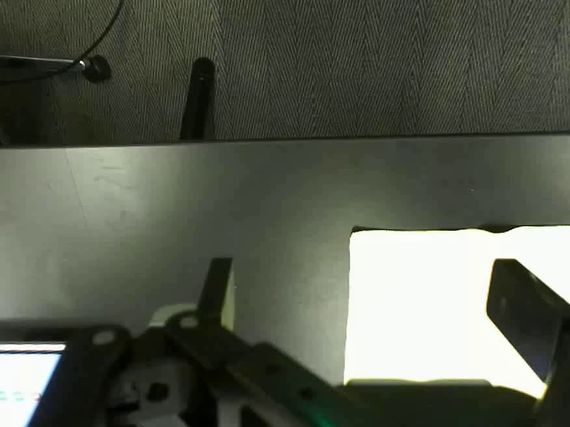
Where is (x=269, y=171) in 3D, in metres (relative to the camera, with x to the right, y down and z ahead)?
(-0.020, -0.054, 0.602)

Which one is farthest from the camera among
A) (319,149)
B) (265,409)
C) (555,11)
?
(555,11)

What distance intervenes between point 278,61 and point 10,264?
2.772 ft

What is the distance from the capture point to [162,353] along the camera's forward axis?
0.111 metres

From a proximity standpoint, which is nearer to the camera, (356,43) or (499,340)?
(499,340)

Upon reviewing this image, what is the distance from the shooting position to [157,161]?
61.4 centimetres

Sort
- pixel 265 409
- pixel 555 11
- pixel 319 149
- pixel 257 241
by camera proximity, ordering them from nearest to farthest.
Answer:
pixel 265 409 < pixel 319 149 < pixel 257 241 < pixel 555 11

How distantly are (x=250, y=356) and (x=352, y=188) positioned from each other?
1.691 ft

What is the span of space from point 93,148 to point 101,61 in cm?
83.2

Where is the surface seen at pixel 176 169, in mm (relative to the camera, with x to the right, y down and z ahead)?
(-142, -57, 617)

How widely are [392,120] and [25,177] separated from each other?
0.963 m

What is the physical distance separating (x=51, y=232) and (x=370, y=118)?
2.981 feet

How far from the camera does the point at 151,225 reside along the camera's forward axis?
66.4cm

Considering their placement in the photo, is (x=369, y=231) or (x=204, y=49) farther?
(x=204, y=49)

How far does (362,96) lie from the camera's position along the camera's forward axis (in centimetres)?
130.5

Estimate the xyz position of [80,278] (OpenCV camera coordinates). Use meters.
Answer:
(-0.315, 0.100, 0.729)

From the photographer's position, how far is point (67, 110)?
1.422 metres

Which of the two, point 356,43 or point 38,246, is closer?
point 38,246

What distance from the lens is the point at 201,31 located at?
1.272 metres

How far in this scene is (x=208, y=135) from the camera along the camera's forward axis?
1.364 m

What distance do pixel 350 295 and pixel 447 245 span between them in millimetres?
150

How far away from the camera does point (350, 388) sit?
0.102 metres

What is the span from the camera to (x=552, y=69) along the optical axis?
47.69 inches
